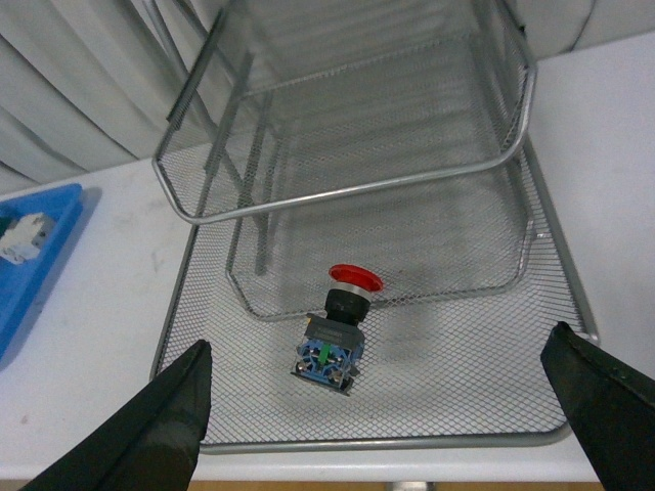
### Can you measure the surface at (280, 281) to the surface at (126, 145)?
14.3 in

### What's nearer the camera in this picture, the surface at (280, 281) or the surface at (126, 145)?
the surface at (280, 281)

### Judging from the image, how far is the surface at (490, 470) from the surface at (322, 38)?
17.0 in

